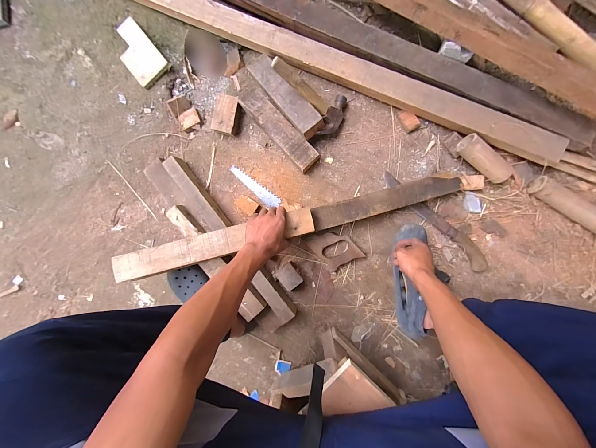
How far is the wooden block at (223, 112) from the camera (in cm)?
69.2
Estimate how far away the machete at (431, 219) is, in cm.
67.3
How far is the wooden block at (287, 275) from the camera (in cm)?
69.0
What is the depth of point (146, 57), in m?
0.71
